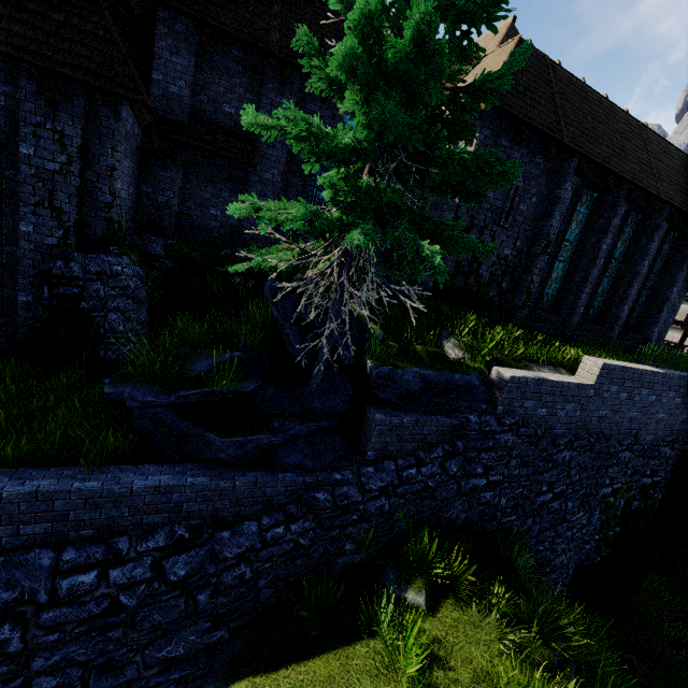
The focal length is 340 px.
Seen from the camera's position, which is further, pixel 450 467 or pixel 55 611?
pixel 450 467

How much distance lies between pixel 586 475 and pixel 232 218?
13161 mm

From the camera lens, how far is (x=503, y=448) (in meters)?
7.95

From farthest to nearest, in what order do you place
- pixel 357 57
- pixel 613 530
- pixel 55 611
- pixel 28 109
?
pixel 613 530 > pixel 28 109 > pixel 55 611 > pixel 357 57

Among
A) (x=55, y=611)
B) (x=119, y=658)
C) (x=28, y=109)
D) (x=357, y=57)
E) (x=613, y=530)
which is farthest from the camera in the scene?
(x=613, y=530)

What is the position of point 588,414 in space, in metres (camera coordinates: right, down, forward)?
(6.45, 1.86, 9.08)

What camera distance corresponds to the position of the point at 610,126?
1292 centimetres

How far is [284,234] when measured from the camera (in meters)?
12.1

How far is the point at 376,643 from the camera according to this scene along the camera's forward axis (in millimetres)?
5219

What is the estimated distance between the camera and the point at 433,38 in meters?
3.78

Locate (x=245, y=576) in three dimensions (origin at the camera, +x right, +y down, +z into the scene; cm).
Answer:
(-170, 403, 595)

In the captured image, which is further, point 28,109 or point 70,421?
point 28,109

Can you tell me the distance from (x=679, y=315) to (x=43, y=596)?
151 feet

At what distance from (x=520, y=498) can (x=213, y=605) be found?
7.20 metres

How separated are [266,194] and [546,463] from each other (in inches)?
449

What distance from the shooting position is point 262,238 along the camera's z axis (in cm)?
1172

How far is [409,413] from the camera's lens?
7.04 metres

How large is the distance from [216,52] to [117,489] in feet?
37.9

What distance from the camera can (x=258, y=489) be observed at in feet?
19.8

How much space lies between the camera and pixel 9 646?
4.60 meters

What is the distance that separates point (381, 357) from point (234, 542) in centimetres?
425

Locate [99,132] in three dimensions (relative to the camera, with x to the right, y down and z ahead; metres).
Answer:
(-5.13, -4.43, 7.22)

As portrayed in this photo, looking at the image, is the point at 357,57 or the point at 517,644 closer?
the point at 357,57
